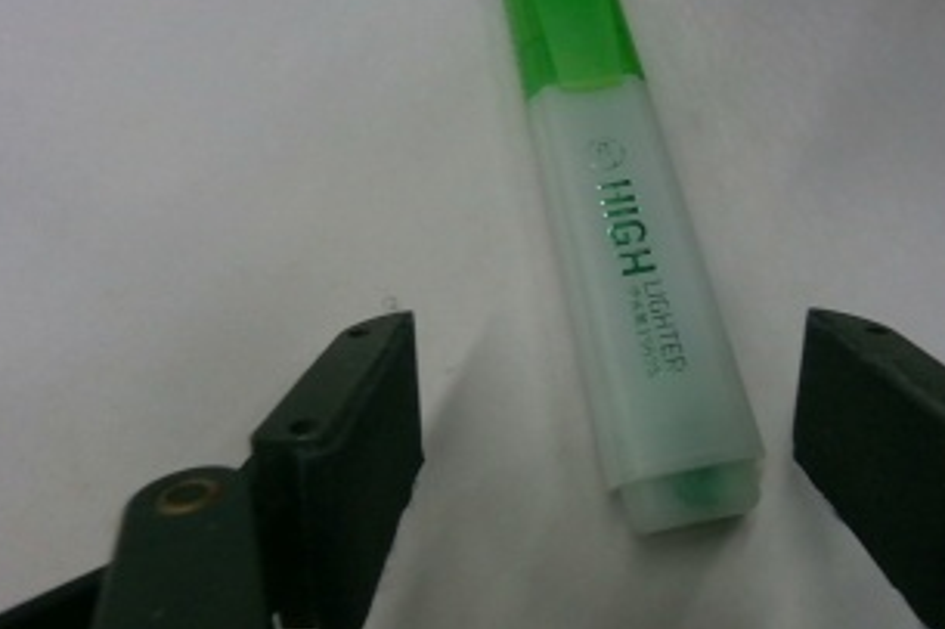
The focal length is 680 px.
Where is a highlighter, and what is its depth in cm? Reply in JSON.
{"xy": [661, 376], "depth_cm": 10.7}
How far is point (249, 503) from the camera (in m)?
0.06
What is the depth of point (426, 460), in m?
0.12
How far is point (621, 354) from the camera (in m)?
0.11
